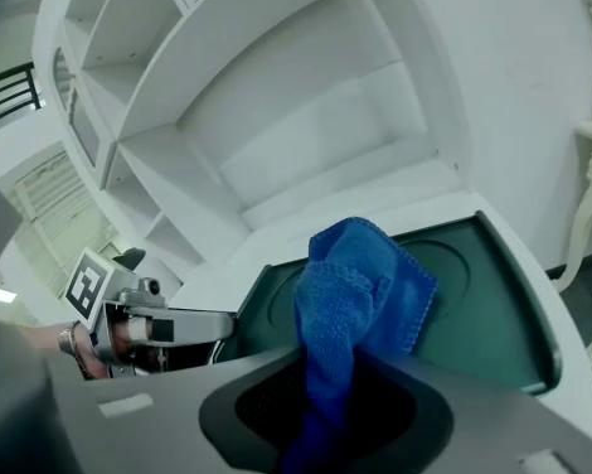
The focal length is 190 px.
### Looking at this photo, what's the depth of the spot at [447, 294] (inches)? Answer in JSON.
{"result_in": 3.6}

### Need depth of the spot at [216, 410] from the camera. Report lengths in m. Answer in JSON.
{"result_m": 0.039}

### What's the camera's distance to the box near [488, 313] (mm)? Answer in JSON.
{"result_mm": 67}

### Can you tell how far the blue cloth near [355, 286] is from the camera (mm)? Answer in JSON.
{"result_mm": 88}

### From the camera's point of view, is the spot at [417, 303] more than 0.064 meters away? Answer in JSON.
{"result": true}

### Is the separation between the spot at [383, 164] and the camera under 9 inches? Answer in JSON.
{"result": false}

